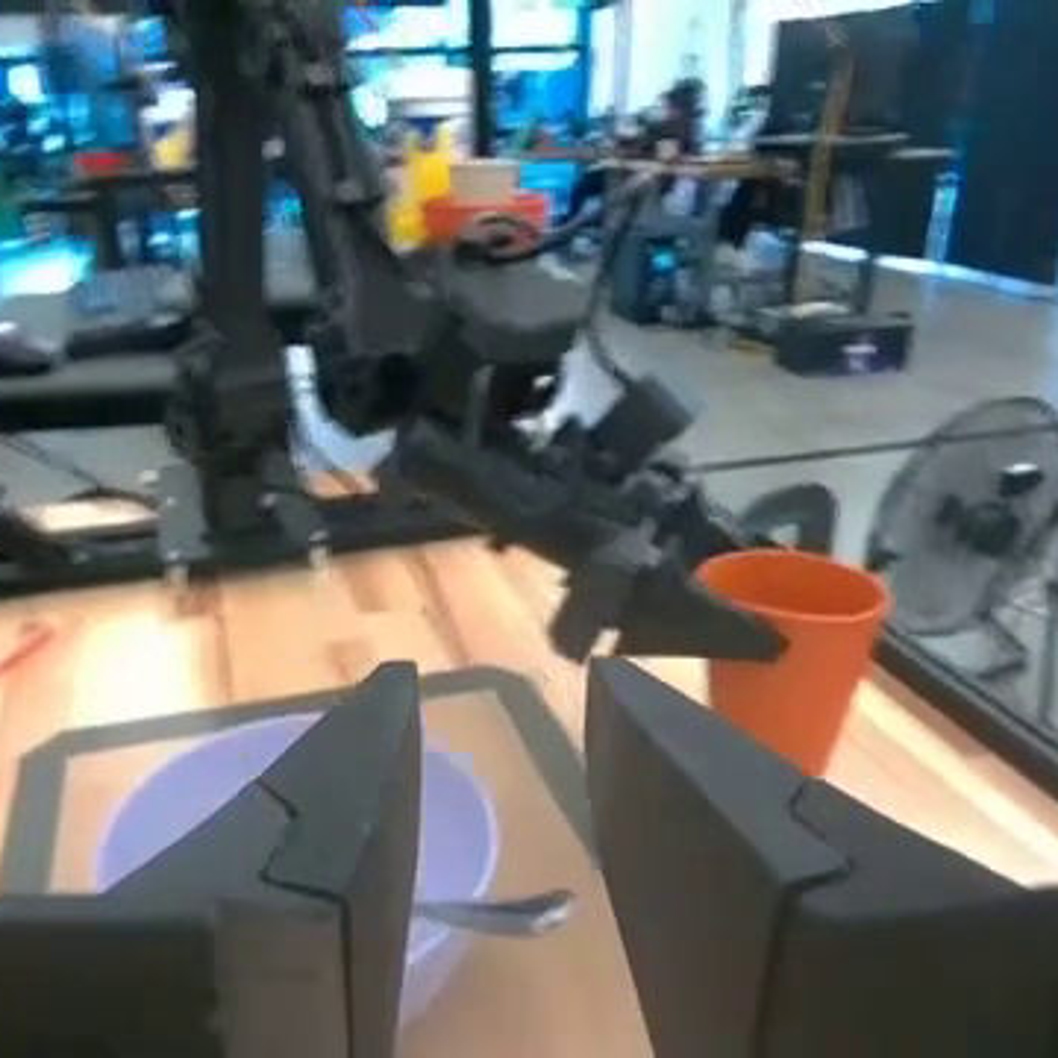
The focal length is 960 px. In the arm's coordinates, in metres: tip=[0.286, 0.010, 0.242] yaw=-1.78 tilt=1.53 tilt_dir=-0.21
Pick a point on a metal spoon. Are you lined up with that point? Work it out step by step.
Metal spoon: pixel (527, 915)
Going straight down, the gripper lands: below the image
Error right in the image ≈ 0.017 m
Error up in the image ≈ 0.127 m
Image right, in the arm's axes = (cos(yaw), sin(yaw)) = (cos(-1.78), sin(-1.78)) = (-0.208, -0.978)
Image up, in the arm's axes = (-sin(yaw), cos(yaw)) = (0.978, -0.208)
Move = error right · image right + error up · image up = 0.017 · (-0.208, -0.978) + 0.127 · (0.978, -0.208) = (0.121, -0.043) m
Target = tip + move = (0.286, 0.010) + (0.121, -0.043) = (0.407, -0.033) m
Distance to move = √(0.121² + (-0.043)²) = 0.128 m
Lined up (within 0.02 m)? 0.128 ≥ 0.02, so no
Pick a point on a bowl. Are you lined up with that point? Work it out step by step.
Bowl: pixel (221, 765)
Going straight down, the gripper lands: below the image
Error right in the image ≈ -0.101 m
Error up in the image ≈ 0.246 m
Image right, in the arm's axes = (cos(yaw), sin(yaw)) = (cos(-1.78), sin(-1.78)) = (-0.208, -0.978)
Image up, in the arm's axes = (-sin(yaw), cos(yaw)) = (0.978, -0.208)
Move = error right · image right + error up · image up = -0.101 · (-0.208, -0.978) + 0.246 · (0.978, -0.208) = (0.262, 0.048) m
Target = tip + move = (0.286, 0.010) + (0.262, 0.048) = (0.548, 0.058) m
Distance to move = √(0.262² + 0.048²) = 0.266 m
Lined up (within 0.02 m)? 0.266 ≥ 0.02, so no
